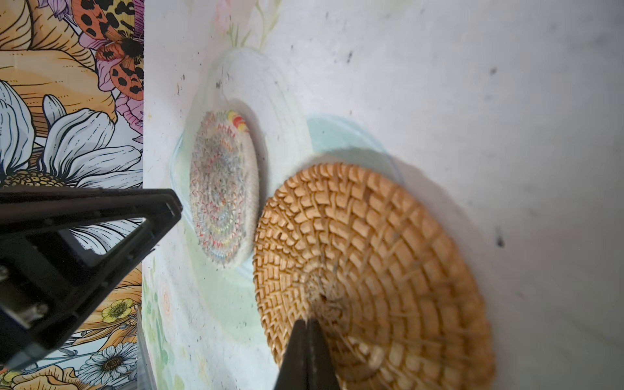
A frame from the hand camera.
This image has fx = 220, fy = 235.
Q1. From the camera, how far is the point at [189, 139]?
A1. 8.2 inches

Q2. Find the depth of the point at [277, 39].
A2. 4.3 inches

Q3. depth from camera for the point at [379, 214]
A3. 2.8 inches

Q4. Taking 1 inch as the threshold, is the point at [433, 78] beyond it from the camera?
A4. yes

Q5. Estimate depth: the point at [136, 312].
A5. 21.8 inches

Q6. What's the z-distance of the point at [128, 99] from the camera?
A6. 15.0 inches

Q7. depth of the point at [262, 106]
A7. 4.8 inches

